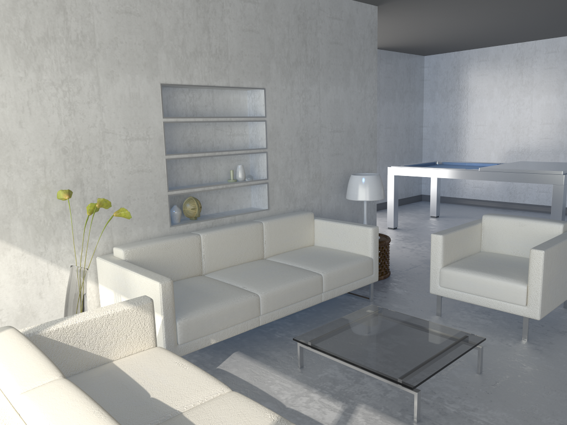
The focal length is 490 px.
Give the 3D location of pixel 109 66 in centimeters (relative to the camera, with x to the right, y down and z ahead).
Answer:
(-108, -91, 305)

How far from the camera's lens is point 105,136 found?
3078 mm

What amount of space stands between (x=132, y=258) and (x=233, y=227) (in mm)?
807

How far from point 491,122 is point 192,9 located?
5.80m

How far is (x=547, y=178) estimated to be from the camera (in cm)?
499

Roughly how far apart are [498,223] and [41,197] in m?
3.13

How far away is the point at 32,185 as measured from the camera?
2817mm

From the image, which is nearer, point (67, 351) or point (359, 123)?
point (67, 351)

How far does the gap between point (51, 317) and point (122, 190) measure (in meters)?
0.88

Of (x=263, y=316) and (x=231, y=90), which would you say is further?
(x=231, y=90)

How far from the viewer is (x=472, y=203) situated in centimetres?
812

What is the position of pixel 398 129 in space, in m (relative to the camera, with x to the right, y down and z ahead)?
(1.90, -1.36, 8.09)

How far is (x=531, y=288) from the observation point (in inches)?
118

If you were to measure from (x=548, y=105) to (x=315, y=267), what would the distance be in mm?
5438

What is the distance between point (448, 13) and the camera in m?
5.19

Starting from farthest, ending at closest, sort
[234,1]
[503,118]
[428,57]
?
1. [428,57]
2. [503,118]
3. [234,1]

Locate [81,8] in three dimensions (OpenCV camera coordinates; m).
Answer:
(-1.19, -1.21, 2.90)

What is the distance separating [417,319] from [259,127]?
198 cm

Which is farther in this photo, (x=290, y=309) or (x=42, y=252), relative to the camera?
(x=290, y=309)

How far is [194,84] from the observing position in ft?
11.4

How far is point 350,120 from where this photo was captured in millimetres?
4686

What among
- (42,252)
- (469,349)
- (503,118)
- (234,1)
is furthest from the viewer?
(503,118)

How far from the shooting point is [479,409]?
92.7 inches
